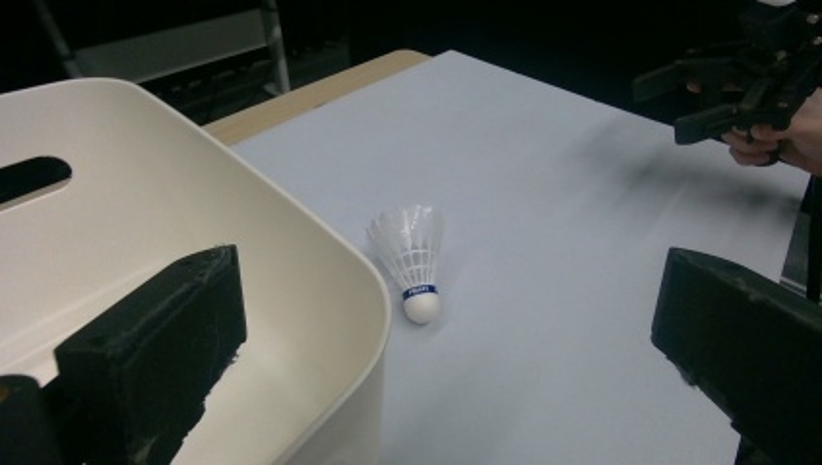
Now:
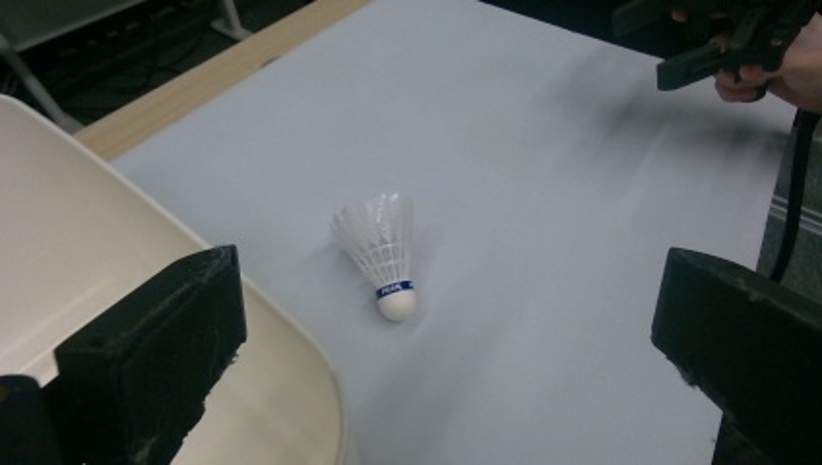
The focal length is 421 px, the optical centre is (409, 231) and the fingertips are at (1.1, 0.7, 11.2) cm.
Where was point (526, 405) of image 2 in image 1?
[539, 411]
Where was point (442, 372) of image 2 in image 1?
[460, 374]
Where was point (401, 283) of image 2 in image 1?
[427, 286]
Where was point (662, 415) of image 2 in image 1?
[675, 435]
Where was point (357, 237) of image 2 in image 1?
[391, 241]
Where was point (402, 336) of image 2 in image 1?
[425, 337]
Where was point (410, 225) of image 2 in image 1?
[438, 237]
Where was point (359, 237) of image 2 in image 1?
[393, 241]
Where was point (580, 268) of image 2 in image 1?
[596, 294]
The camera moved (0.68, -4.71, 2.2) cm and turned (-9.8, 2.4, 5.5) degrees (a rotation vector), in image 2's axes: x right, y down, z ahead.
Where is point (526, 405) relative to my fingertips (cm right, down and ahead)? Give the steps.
In image 1: (539, 411)
Lens distortion: small
Without the rotation = (539, 411) rotated by (9.8, -2.4, -5.5) degrees = (526, 318)
Disparity in y = 318 - 405 = -87 px
Pixels from centre = 318 - 231 = 87 px
Depth = (focal length * move down - pixels from centre * move ahead) / disparity = (421 * (-4.71) - 87 * 2.2) / (-87) = (-1982.91 - 191.4) / (-87) = -2174.31 / (-87) = 25.0 cm
Right of the camera = (x - centre x) * depth / focal length = (526 - 409) * 25.0 / 421 = 6.9 cm
Down from the camera = (y - centre y) * depth / focal length = (405 - 231) * 25.0 / 421 = 10.3 cm
Offset = (right, down, depth) - fingertips = (6.9, 10.3, 25.0) - (1.1, 0.7, 11.2) = (5.8, 9.6, 13.8) cm
Is that point where the fingertips would close? no
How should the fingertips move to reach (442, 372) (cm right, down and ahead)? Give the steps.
In image 1: (460, 374)
Lens distortion: small
Without the rotation = (460, 374) rotated by (9.8, -2.4, -5.5) degrees = (450, 293)
Disparity in y = 293 - 372 = -79 px
Pixels from centre = 293 - 231 = 62 px
Depth = (focal length * move down - pixels from centre * move ahead) / disparity = (421 * (-4.71) - 62 * 2.2) / (-79) = (-1982.91 - 136.4) / (-79) = -2119.31 / (-79) = 26.8 cm
Right of the camera = (x - centre x) * depth / focal length = (442 - 409) * 26.8 / 421 = 2.1 cm
Down from the camera = (y - centre y) * depth / focal length = (372 - 231) * 26.8 / 421 = 9.0 cm
Offset = (right, down, depth) - fingertips = (2.1, 9.0, 26.8) - (1.1, 0.7, 11.2) = (1.0, 8.3, 15.6) cm
Is that point where the fingertips would close? no
